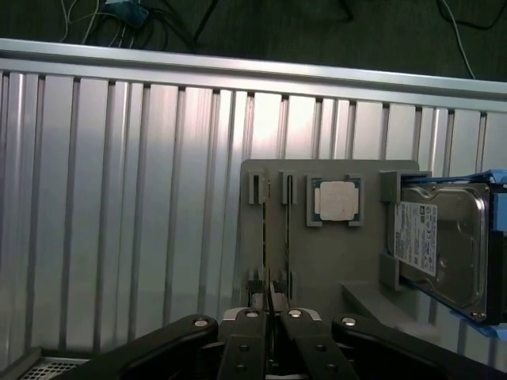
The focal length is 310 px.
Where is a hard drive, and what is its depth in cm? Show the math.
Pixel: (465, 277)
Opposite edges: (450, 182), (452, 307)
Size in the image = √((452 − 450)² + (307 − 182)²) = 125 px
True size ≈ 9.9 cm
Depth = focal length × true size ÷ size in the image = 310 × 9.9 ÷ 125 = 24.6 cm
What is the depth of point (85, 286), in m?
0.36
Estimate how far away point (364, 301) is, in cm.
30.7
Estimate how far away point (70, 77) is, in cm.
35.2
